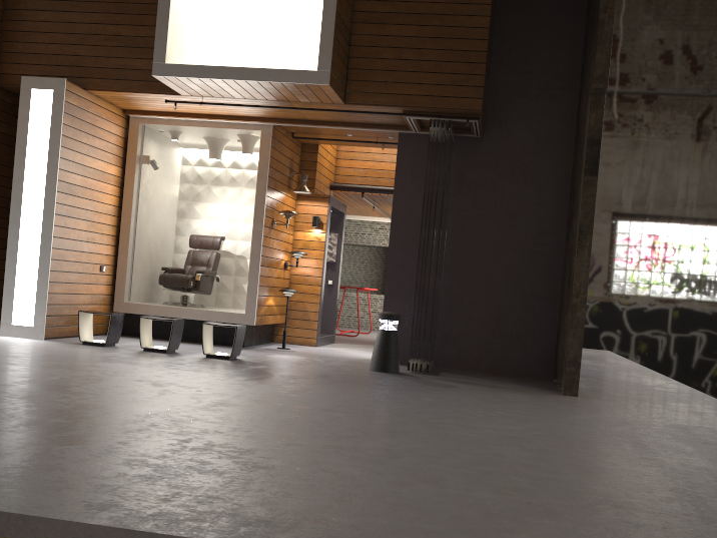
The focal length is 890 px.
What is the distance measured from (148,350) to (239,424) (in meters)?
4.87

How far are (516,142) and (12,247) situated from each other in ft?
20.9

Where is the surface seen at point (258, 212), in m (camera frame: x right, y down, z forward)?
(-1.33, -0.75, 11.86)

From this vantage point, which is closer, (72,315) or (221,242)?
(72,315)

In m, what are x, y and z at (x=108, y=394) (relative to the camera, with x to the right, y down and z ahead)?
(-1.81, 0.91, 6.39)

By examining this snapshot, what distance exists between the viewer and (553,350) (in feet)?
37.1

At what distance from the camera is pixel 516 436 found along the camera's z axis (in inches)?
240

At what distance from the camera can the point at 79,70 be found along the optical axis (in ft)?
36.1

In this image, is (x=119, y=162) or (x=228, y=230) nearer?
(x=119, y=162)

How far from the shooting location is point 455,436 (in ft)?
19.2

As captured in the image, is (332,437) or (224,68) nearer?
(332,437)

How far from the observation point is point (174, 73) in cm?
980

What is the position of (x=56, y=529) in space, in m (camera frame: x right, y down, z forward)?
(-1.08, 0.93, 3.13)

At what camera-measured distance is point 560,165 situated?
37.4 ft

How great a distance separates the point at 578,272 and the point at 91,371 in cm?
500

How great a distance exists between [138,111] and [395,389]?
5.86 meters

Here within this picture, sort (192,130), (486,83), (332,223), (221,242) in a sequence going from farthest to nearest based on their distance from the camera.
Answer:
(332,223)
(221,242)
(192,130)
(486,83)

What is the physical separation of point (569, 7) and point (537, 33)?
0.51 metres

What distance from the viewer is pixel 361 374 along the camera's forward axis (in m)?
9.68

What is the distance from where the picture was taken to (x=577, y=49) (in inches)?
449

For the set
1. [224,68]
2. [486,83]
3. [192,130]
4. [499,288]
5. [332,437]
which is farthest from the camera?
[192,130]

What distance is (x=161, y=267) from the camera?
12981 millimetres

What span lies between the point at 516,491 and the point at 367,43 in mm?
7190
